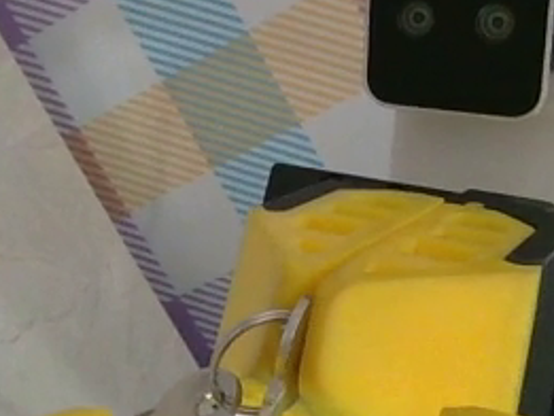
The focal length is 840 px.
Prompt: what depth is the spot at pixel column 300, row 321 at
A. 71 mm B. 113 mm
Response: B.

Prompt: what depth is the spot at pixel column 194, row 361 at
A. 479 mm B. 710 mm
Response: B.

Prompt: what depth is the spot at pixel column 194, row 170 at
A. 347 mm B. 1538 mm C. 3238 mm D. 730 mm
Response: D.

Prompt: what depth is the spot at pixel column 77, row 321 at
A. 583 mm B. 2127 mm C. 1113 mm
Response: A.

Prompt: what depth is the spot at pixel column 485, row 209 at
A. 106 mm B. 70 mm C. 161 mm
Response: C.

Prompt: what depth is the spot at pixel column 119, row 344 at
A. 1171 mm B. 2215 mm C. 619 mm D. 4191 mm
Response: C.

